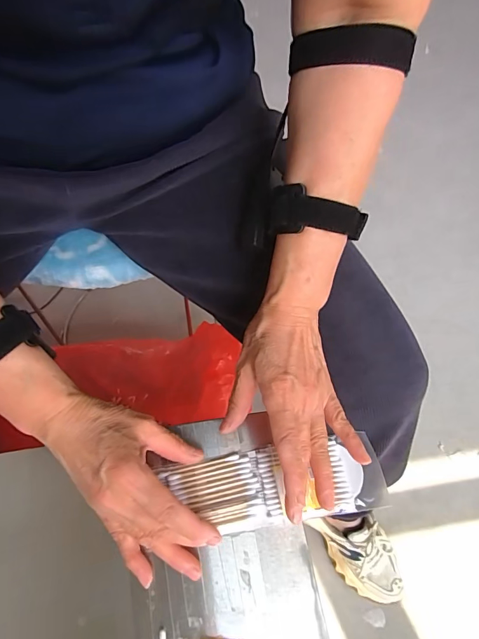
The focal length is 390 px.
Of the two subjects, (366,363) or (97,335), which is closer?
(366,363)

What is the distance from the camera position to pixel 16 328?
27.5 cm

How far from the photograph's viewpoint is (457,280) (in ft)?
3.541

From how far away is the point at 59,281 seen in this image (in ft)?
1.503

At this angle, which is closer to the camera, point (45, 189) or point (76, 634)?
point (45, 189)

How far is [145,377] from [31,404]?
422 mm

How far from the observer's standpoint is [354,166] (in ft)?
0.949

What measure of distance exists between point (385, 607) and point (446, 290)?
0.767 m

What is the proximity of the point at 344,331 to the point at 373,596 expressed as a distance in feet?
1.772

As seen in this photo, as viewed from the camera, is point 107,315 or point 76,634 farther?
point 107,315

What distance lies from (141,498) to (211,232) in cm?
24.0

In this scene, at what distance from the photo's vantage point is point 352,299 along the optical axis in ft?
1.190

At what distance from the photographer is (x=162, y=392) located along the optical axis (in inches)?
27.93

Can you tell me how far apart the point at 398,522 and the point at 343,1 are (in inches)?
32.49

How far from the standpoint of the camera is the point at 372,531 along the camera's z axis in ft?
1.989

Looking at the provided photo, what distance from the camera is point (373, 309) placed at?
1.202 ft

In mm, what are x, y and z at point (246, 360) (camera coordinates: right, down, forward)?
(5, 35, 321)

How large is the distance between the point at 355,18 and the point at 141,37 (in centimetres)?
13.1

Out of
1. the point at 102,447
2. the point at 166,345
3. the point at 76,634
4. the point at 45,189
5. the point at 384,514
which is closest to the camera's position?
the point at 102,447

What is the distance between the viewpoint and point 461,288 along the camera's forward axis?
3.509 feet

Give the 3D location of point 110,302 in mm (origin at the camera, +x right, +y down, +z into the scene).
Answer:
(-304, -36, 918)

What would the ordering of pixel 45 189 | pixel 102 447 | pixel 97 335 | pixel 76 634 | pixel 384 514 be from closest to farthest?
pixel 102 447
pixel 45 189
pixel 76 634
pixel 384 514
pixel 97 335

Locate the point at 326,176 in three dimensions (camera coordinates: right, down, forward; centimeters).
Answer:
(6.0, -9.8, 28.8)
